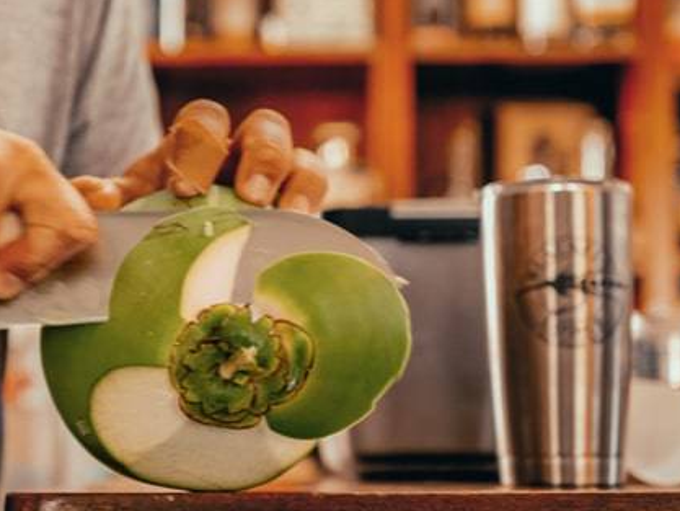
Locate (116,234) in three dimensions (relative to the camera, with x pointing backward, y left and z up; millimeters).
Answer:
(-681, 109, 10)

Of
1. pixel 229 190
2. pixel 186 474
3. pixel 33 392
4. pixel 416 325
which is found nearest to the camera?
pixel 186 474

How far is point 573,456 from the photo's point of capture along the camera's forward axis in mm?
842

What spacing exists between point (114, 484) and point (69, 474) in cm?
152

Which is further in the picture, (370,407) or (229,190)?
(229,190)

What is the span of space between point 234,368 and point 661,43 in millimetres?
2370

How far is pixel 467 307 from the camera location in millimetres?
1115

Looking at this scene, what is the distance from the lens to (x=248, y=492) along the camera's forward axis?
642mm

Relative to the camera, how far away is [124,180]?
2.92 ft

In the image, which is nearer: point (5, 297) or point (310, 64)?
point (5, 297)

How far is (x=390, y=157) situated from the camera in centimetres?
277

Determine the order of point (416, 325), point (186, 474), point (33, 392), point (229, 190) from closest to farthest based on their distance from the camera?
point (186, 474), point (229, 190), point (416, 325), point (33, 392)

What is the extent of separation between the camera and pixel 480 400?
3.63ft

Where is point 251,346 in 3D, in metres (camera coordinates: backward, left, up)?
(-0.64, 0.04, -0.04)

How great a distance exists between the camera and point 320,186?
0.90 metres

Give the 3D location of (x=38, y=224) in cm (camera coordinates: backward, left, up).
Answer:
(-65, 14, 1)

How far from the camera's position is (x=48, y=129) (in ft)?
3.91

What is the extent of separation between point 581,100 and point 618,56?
0.90ft

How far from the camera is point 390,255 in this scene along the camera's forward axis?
1.14m

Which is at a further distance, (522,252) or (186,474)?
(522,252)

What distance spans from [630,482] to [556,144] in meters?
2.10

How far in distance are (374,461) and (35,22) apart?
458mm

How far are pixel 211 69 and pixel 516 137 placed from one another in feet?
2.20
